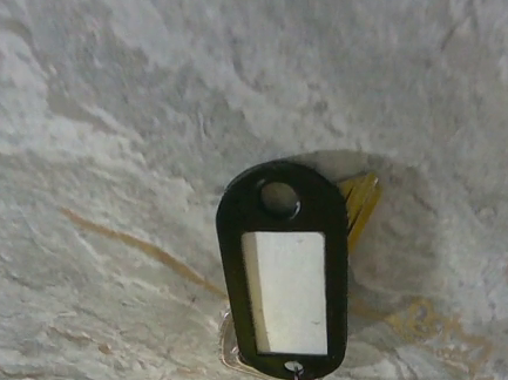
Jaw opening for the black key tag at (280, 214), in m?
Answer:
0.021 m.
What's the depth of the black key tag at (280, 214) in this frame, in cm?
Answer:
7.5 cm.
